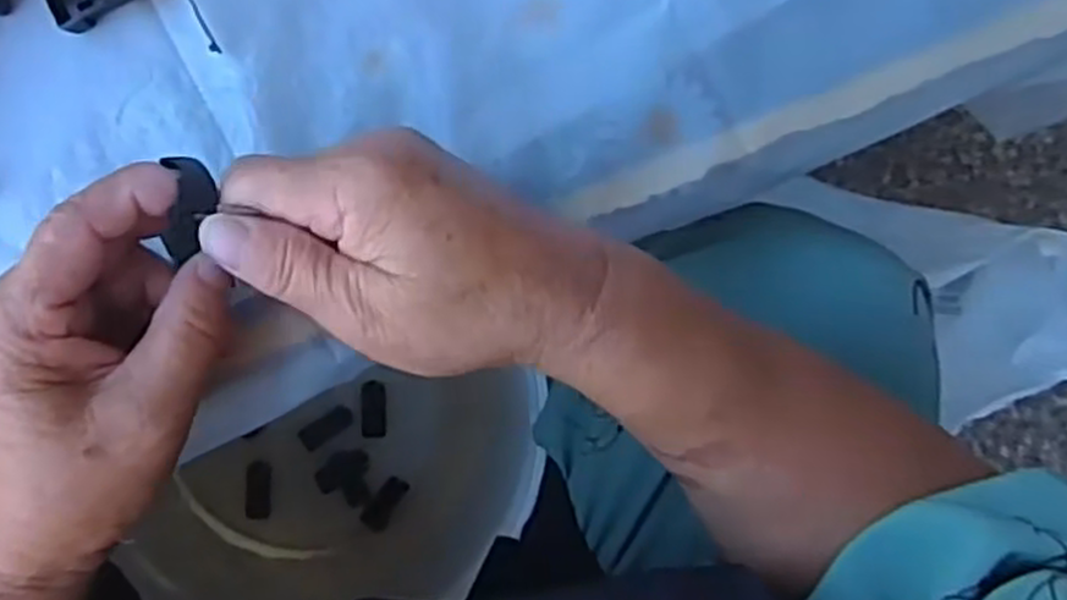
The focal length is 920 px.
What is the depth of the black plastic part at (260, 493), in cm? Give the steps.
Opposite edges: (259, 459), (258, 520)
Actual size ~ 5.2 cm
Size in the image = sqrt((259 - 258)**2 + (520 - 459)**2) = 61 px
Depth = focal length * actual size / size in the image = 920 * 5.2 / 61 = 78.4 cm
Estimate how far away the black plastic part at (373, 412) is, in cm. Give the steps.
Opposite edges: (373, 379), (373, 438)
Actual size ~ 5.1 cm
Size in the image = 438 - 379 = 59 px
Depth = focal length * actual size / size in the image = 920 * 5.1 / 59 = 79.5 cm
